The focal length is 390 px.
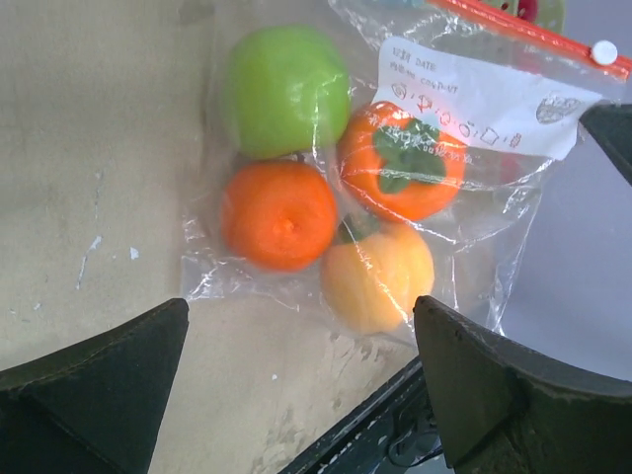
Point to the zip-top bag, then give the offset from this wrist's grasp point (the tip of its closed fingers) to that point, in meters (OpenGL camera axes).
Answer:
[474,99], offset (0.103, 0.112, -0.087)

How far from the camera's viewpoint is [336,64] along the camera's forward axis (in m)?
0.205

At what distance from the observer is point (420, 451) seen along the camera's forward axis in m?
0.537

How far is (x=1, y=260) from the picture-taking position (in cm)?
18.1

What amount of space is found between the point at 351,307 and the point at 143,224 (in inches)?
5.56

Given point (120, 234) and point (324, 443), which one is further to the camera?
point (324, 443)

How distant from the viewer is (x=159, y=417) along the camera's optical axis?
121mm

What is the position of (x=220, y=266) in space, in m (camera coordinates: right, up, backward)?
(-0.071, -0.018, -0.273)

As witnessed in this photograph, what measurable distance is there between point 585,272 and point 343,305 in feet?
1.928

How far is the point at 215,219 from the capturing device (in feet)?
0.868

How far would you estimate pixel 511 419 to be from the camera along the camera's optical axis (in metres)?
0.076

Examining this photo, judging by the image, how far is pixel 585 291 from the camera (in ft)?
2.171

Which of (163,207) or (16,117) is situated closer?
(16,117)

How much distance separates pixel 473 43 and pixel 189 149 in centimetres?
18.9

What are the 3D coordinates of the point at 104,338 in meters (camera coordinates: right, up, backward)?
(-0.056, -0.025, -0.098)

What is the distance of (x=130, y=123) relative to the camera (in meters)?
0.215

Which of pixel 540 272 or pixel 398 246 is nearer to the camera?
pixel 398 246

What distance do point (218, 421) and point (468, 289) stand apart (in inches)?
18.66
